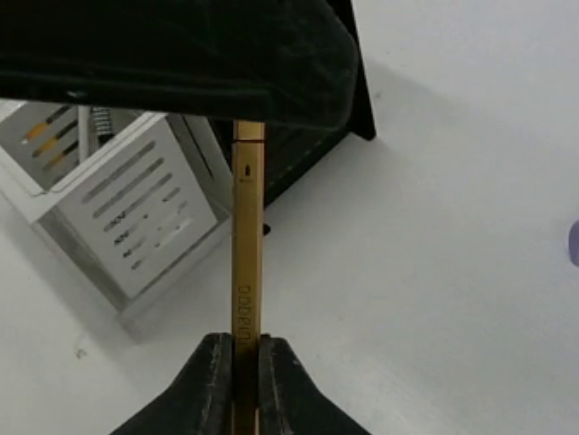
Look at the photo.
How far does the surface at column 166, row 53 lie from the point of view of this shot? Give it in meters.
0.089
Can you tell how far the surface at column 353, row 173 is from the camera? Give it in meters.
0.456
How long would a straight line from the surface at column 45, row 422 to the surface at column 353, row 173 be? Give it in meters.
0.254
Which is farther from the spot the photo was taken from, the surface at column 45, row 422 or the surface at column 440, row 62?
surface at column 440, row 62
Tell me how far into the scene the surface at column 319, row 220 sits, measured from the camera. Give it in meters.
0.439
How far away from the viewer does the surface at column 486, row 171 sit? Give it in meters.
0.431
